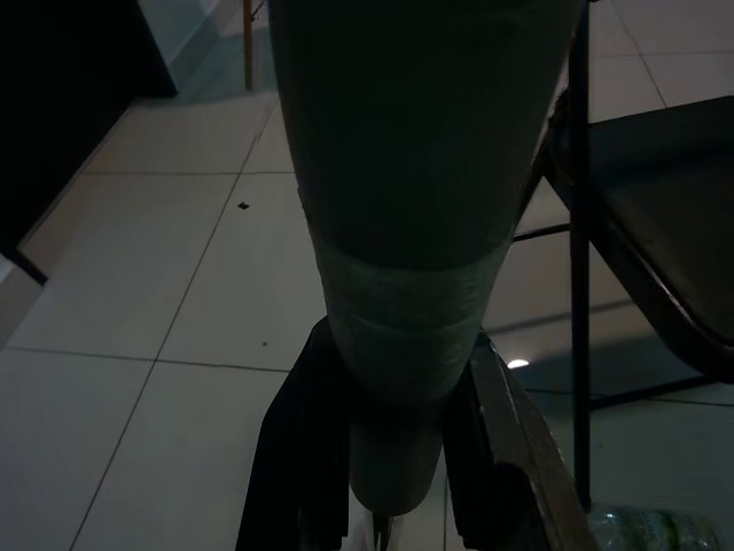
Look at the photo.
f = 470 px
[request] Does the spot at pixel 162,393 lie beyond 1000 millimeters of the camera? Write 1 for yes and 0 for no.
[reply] 0
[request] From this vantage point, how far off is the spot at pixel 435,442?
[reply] 85 millimeters
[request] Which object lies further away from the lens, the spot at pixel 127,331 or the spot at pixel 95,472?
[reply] the spot at pixel 127,331
